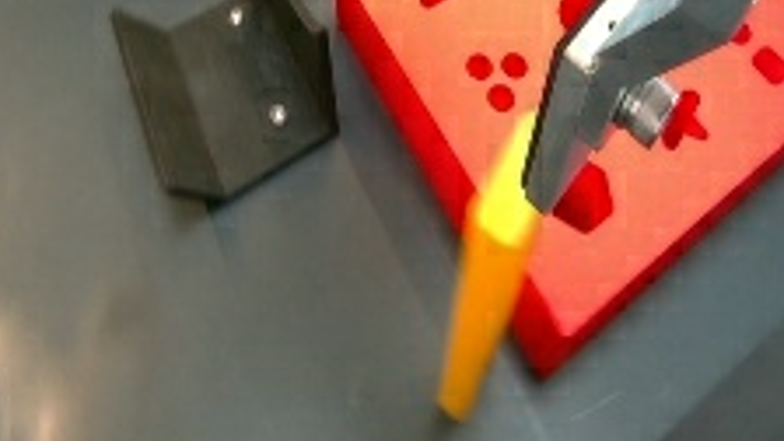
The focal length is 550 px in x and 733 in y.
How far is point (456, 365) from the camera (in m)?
0.233
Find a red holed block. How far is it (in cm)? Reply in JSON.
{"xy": [456, 8], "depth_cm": 33.3}
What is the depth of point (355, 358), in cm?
29.2
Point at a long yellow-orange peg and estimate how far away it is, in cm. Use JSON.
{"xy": [502, 222], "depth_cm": 15.7}
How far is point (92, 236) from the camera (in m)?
0.325
